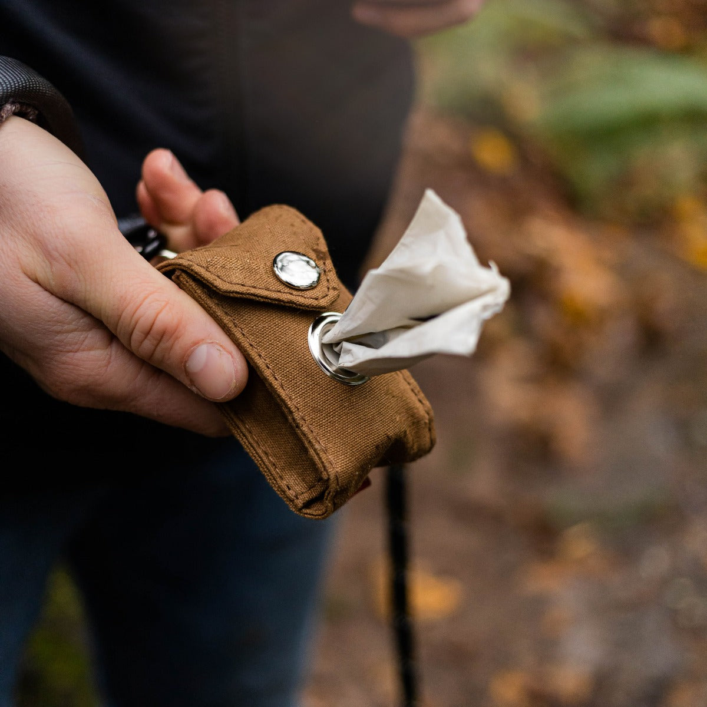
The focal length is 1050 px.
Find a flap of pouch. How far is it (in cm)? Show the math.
Pixel: (257, 259)
Opposite edges: (160, 264), (330, 261)
Apparent size = sqrt((330 - 160)^2 + (264 - 261)^2) = 170 px
Real size: about 5.5 cm
Distance from the camera = focal length * real size / apparent size = 1050 * 5.5 / 170 = 34.0 cm
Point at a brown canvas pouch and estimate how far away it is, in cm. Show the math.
Pixel: (286, 372)
Opposite edges: (228, 233), (360, 485)
Apparent size = sqrt((360 - 228)^2 + (485 - 233)^2) = 284 px
Real size: about 9.0 cm
Distance from the camera = focal length * real size / apparent size = 1050 * 9.0 / 284 = 33.3 cm
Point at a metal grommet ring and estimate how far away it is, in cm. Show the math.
Pixel: (329, 352)
Opposite edges: (314, 319), (346, 385)
Apparent size = sqrt((346 - 314)^2 + (385 - 319)^2) = 73 px
Real size: about 2.3 cm
Distance from the camera = focal length * real size / apparent size = 1050 * 2.3 / 73 = 33.1 cm
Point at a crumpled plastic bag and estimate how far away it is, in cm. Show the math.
Pixel: (420, 297)
Opposite edges: (349, 370), (471, 247)
Apparent size = sqrt((471 - 349)^2 + (370 - 247)^2) = 173 px
Real size: about 4.9 cm
Distance from the camera = focal length * real size / apparent size = 1050 * 4.9 / 173 = 29.7 cm
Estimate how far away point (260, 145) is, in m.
0.436
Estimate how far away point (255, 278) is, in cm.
33.2
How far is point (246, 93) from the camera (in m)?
0.424
